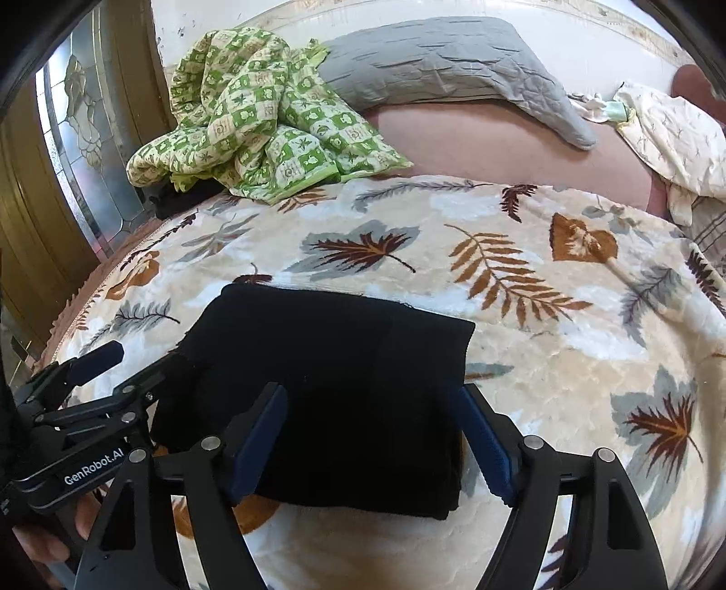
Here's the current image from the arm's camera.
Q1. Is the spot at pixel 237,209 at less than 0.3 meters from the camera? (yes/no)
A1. no

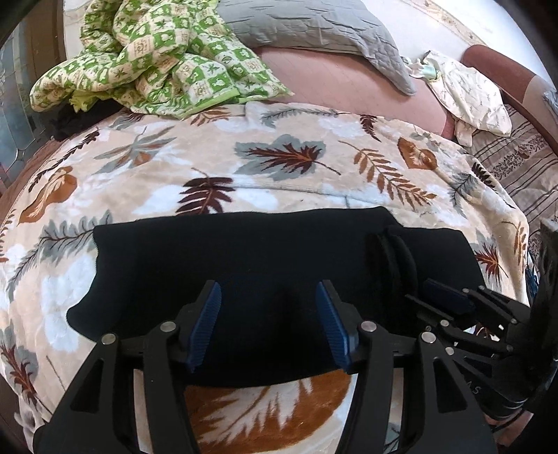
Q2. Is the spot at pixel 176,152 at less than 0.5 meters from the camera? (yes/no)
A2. yes

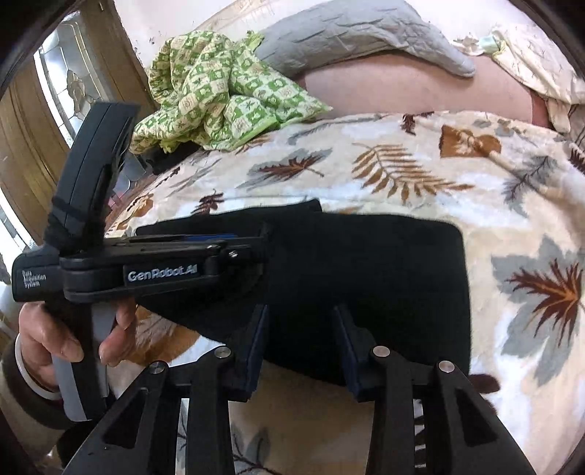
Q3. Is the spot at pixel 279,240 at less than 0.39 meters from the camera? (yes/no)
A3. yes

